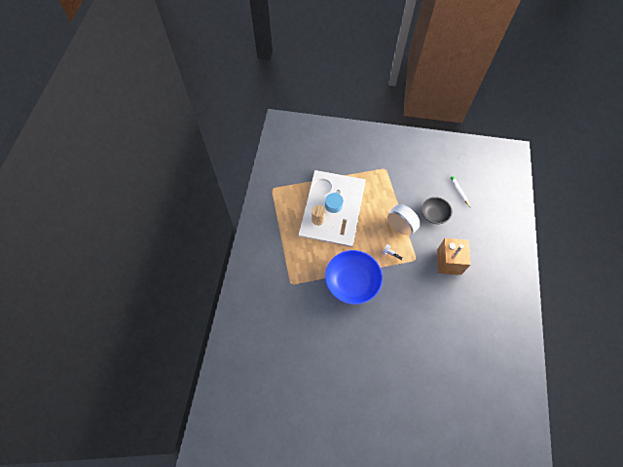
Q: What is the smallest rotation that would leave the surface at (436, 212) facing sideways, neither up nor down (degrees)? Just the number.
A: 88
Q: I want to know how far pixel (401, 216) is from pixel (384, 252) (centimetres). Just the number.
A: 10.3
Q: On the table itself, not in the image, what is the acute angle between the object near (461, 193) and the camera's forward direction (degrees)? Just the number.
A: 21
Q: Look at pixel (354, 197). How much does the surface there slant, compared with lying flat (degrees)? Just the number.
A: 0
